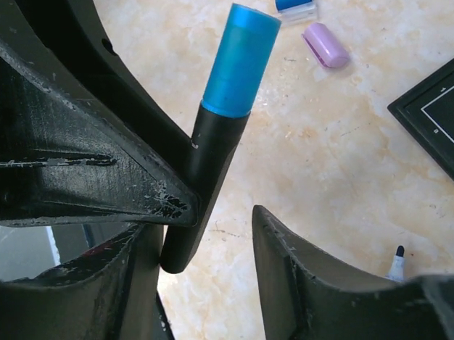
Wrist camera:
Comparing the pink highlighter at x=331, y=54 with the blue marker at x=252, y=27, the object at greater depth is the pink highlighter.
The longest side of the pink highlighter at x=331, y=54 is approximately 4.3 cm.
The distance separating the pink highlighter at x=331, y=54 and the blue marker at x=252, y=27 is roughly 18.8 cm.
